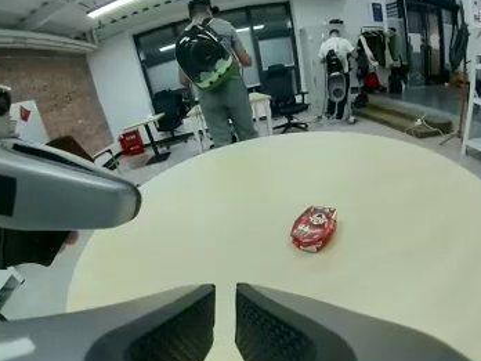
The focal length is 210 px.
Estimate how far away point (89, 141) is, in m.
3.88
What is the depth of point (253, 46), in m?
4.18
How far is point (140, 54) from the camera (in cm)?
420.5
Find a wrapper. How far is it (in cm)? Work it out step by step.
Pixel: (315, 226)
Edge pixels: (292, 228), (335, 228)
Size in the image = 335 − 292 = 43 px
Real size ≈ 7.2 cm
Depth = focal length × real size / size in the image = 210 × 7.2 / 43 = 35.2 cm
